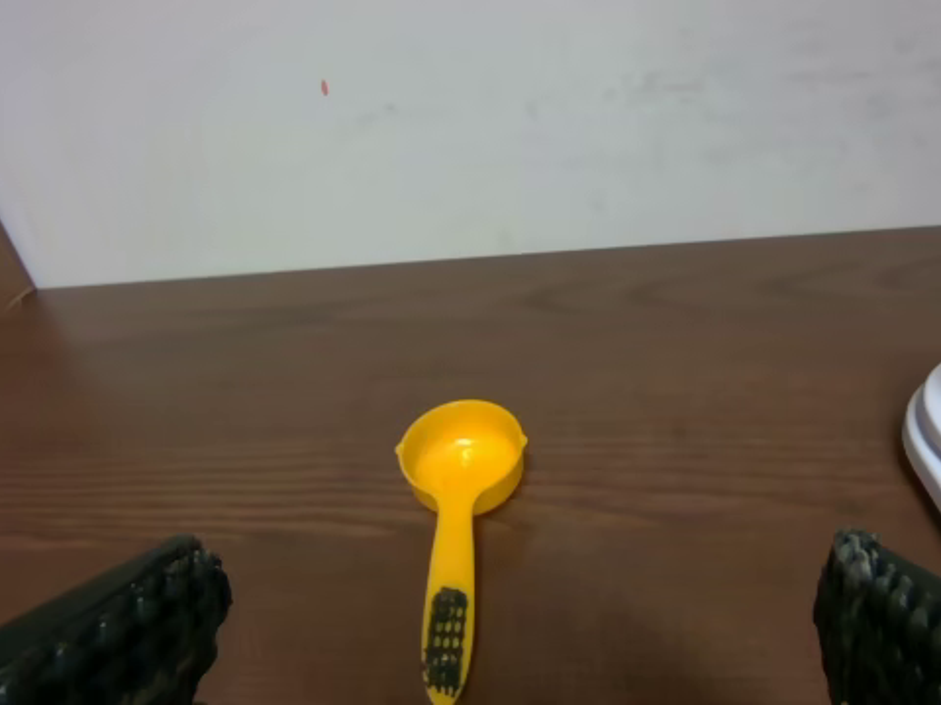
Which direction and how far sideways to align the fingertips with the scoop @ (463, 443)? [mm] No need to be exact. Answer in JSON. Use signs: + is right.
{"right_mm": -35}
What's the remaining forward stroke to the scoop @ (463, 443)? [mm] No need to be exact. Answer in JSON.
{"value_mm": 225}
